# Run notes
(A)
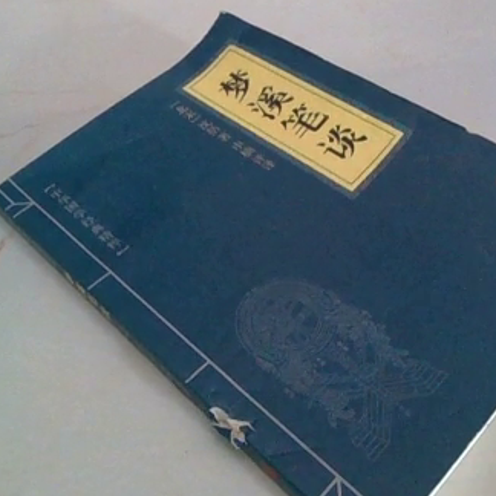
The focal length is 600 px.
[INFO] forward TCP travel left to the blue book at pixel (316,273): 4 in
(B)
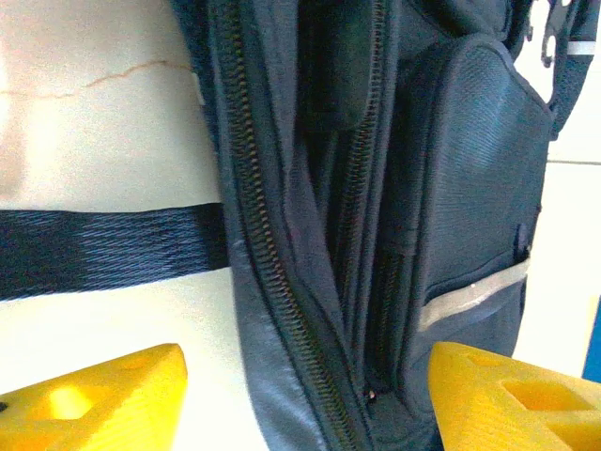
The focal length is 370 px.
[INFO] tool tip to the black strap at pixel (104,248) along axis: 1 in
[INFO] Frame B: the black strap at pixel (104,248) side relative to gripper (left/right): Left
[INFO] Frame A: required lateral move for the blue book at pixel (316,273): Right
